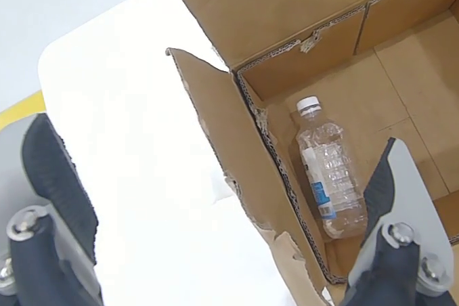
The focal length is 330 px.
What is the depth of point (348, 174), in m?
0.407
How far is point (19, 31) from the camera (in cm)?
145.3
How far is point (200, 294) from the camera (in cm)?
48.3
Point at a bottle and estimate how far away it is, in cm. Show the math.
Pixel: (325, 156)
Opposite edges: (308, 97), (350, 236)
Span in the image = sqrt((350 - 308)**2 + (236 - 97)**2) = 145 px
Physical span ~ 18.2 cm
Distance = focal length * physical span / span in the image = 330 * 18.2 / 145 = 41.4 cm
